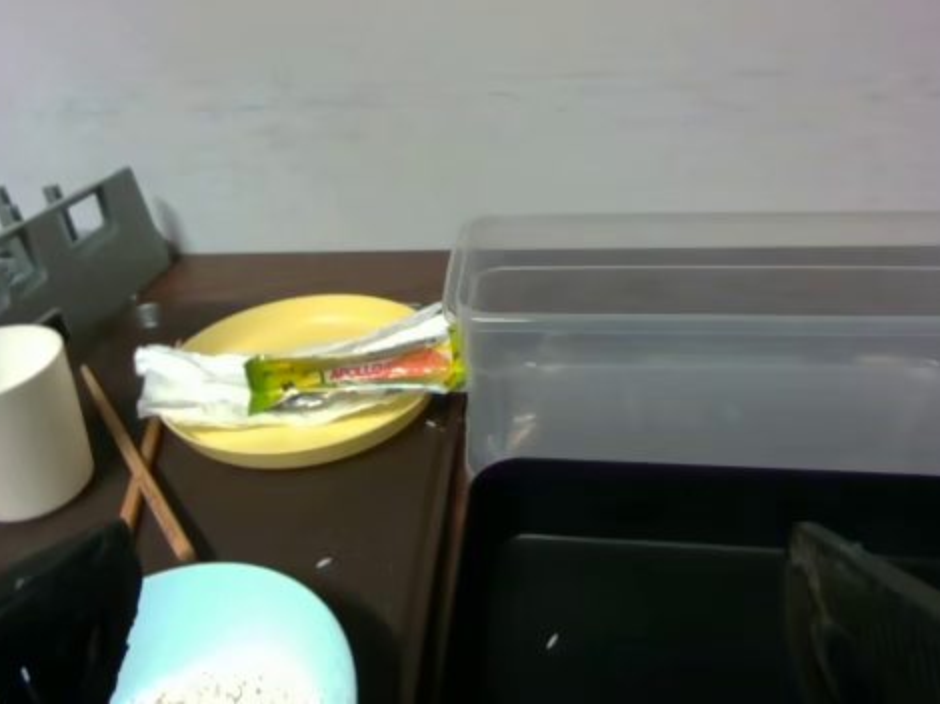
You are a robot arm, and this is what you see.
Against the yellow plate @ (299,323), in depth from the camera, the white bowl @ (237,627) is closer.
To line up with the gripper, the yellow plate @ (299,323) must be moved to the right in this image.
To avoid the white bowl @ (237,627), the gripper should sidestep right.
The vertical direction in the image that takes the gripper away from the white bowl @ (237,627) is up.
